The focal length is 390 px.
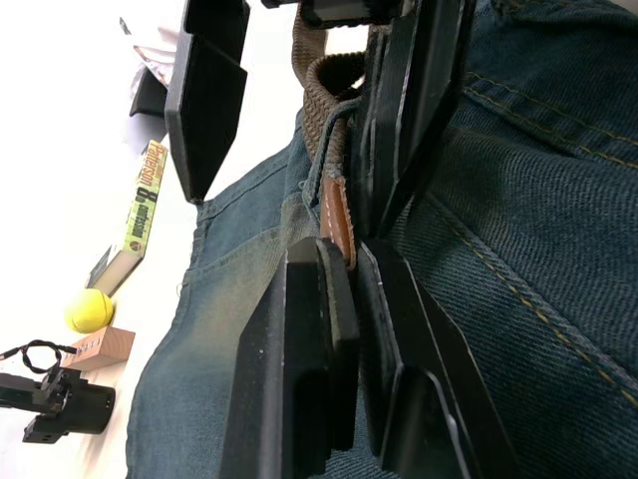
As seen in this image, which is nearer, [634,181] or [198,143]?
[634,181]

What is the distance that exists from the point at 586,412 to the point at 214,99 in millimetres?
139

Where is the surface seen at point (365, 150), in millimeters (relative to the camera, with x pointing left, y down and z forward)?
(-14, -26, 115)

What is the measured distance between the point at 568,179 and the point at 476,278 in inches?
1.49

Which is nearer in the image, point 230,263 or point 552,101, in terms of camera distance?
point 552,101

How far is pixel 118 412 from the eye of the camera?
403mm

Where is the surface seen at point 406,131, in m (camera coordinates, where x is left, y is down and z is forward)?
(-0.022, -0.028, 0.101)

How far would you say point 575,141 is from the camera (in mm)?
123

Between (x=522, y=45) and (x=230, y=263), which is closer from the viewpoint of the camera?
(x=522, y=45)

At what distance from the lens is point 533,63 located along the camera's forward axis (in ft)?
0.495

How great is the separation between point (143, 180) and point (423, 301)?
649 millimetres

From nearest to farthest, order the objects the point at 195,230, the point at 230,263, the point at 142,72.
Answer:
the point at 230,263 → the point at 195,230 → the point at 142,72

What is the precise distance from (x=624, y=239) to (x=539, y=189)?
27mm

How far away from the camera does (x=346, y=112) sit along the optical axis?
0.455ft

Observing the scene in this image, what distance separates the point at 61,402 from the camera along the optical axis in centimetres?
39.0

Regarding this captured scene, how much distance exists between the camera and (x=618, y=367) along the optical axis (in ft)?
0.276

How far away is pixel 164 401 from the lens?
290mm

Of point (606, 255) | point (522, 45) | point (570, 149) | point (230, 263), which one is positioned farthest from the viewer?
point (230, 263)

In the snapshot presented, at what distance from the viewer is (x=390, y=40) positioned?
0.110m

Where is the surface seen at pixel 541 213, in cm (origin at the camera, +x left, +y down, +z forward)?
(-6.4, -0.8, 11.1)

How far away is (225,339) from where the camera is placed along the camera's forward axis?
0.867ft

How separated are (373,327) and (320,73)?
5.25 inches
